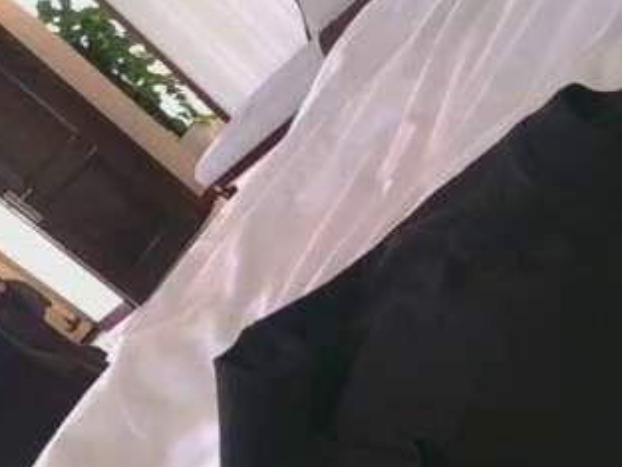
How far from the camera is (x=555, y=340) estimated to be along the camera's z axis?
0.774 feet

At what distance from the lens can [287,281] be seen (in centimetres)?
50.0

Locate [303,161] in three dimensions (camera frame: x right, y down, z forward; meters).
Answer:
(-0.005, -0.059, 0.674)

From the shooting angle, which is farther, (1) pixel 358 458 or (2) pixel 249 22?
(2) pixel 249 22

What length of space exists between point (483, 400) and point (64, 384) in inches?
134.59

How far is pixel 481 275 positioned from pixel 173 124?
5.591 meters

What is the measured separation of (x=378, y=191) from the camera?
1.630 ft

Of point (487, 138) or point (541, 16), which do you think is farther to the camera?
point (541, 16)

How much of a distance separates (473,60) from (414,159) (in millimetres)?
90

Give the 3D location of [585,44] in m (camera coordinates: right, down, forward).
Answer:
(0.135, -0.093, 0.383)

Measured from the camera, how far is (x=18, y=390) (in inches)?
128.41

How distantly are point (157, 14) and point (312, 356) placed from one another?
4.206m

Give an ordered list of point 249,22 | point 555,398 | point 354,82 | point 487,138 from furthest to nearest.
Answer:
1. point 249,22
2. point 354,82
3. point 487,138
4. point 555,398

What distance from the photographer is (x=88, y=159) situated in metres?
4.873

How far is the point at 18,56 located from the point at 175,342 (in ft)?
15.457

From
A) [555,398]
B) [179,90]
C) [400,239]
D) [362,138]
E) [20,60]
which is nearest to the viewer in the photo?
[555,398]

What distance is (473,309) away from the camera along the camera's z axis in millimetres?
278

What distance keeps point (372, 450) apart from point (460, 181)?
12.4 cm

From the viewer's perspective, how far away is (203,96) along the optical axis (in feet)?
14.924

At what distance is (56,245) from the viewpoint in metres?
4.557

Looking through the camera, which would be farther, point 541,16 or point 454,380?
point 541,16

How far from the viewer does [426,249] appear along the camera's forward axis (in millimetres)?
327

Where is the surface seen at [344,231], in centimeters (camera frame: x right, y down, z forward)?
(2.2, -0.1, 49.0)
